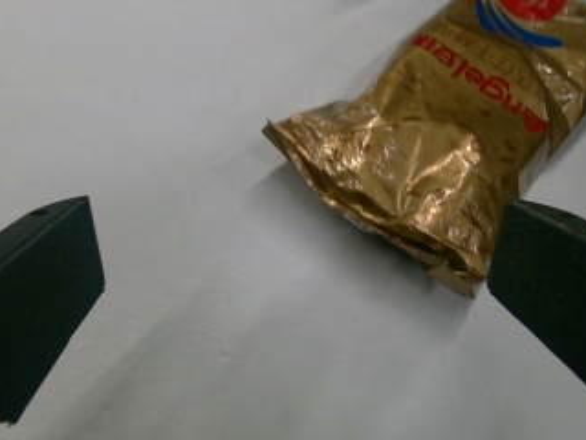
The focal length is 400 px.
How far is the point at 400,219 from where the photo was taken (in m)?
0.133

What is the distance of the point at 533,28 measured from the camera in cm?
18.7

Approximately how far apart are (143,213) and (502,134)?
0.455ft

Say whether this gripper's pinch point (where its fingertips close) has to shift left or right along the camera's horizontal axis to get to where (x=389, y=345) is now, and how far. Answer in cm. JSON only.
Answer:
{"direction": "right", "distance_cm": 2.9}

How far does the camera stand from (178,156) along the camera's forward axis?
166mm

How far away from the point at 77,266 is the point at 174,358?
2.10 inches

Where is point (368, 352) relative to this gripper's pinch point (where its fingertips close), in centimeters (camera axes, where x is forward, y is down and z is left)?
(1.7, 4.1, -2.2)

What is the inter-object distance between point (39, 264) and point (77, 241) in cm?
1.3

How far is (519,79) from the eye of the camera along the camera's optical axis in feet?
0.538

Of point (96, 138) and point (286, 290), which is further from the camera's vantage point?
point (96, 138)

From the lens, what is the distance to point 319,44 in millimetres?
225

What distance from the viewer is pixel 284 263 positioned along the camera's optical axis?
144 mm

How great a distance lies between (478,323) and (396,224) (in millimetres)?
46

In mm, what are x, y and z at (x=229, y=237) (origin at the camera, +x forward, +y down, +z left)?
(147, 6, 24)

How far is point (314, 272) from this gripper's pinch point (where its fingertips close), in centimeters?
3.6

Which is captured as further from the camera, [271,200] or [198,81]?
[198,81]

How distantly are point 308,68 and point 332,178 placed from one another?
0.324 ft

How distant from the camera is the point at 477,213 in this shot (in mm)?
139

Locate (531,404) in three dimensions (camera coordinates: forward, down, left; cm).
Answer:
(12.7, 5.7, -7.4)

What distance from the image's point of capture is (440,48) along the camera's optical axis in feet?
0.537

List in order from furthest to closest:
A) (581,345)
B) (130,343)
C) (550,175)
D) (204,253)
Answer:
1. (550,175)
2. (204,253)
3. (130,343)
4. (581,345)

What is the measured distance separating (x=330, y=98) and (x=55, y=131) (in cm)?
12.8

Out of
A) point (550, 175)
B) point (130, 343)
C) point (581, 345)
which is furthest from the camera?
point (550, 175)

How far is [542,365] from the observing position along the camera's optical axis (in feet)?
0.444

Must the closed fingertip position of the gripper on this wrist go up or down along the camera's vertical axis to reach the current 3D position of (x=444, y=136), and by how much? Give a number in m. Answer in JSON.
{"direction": "up", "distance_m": 0.033}

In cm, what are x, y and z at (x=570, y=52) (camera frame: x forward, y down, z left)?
(18.5, -7.5, -12.4)

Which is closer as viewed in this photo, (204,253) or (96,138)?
(204,253)
